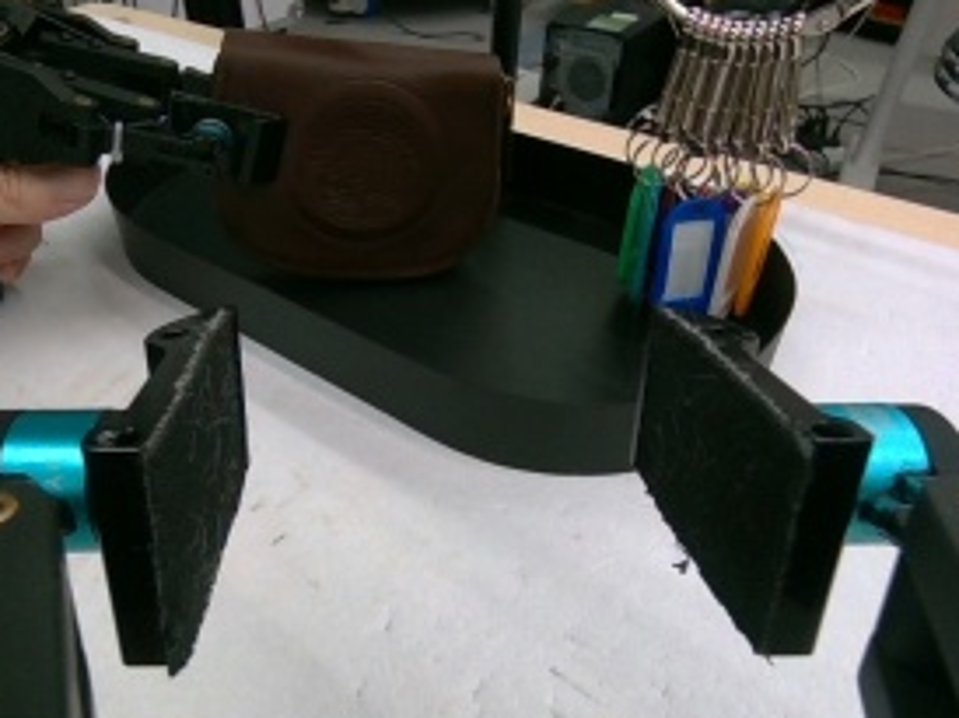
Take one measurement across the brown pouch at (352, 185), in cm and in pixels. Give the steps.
Real span ≈ 8.3 cm
Edge pixels: (344, 274), (366, 44)
Apparent span = √((366 - 344)² + (274 - 44)²) = 231 px
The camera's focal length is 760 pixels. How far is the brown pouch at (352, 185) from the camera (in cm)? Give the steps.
Distance from the camera = focal length × real span / apparent span = 760 × 8.3 / 231 = 27.3 cm
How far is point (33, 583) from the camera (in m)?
0.062
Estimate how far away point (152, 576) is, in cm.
7.8
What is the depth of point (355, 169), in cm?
27.6
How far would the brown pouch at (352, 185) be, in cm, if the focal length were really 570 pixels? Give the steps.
Distance from the camera = focal length × real span / apparent span = 570 × 8.3 / 231 = 20.5 cm
